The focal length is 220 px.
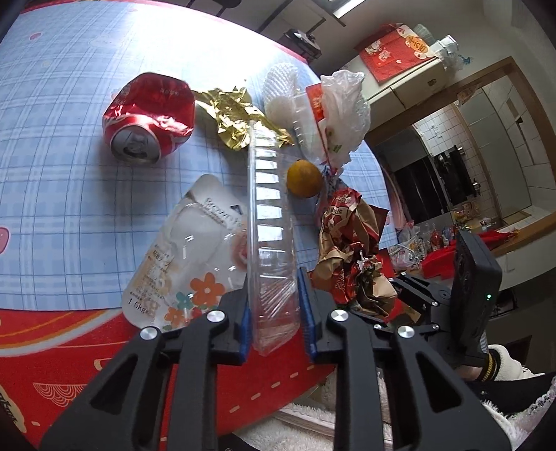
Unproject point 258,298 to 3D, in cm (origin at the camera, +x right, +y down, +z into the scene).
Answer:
(-0.9, 3.3, 9.6)

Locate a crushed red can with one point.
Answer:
(151, 118)

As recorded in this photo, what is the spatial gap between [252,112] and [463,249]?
318 millimetres

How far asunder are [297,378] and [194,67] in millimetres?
460

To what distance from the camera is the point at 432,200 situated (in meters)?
2.701

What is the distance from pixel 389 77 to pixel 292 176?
63.57 inches

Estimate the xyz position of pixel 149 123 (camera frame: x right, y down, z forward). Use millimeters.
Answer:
(-104, -82, 142)

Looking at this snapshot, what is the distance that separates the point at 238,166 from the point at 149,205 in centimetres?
12.0

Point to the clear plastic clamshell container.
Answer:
(272, 242)

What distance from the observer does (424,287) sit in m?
0.206

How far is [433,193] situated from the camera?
268.1cm

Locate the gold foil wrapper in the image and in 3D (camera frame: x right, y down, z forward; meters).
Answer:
[237, 118], at (-0.055, -0.146, 0.271)

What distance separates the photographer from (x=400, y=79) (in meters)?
1.160

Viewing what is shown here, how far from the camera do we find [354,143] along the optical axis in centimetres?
28.3

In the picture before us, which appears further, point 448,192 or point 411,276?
point 448,192

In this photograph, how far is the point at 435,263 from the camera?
1651mm

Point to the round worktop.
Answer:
(55, 192)

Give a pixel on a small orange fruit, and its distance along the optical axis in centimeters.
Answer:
(303, 179), 27.4 centimeters

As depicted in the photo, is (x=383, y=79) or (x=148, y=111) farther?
(x=383, y=79)

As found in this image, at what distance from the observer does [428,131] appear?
289.1cm

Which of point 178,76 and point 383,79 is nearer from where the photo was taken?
point 178,76

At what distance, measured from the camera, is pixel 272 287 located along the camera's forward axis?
10.0 centimetres
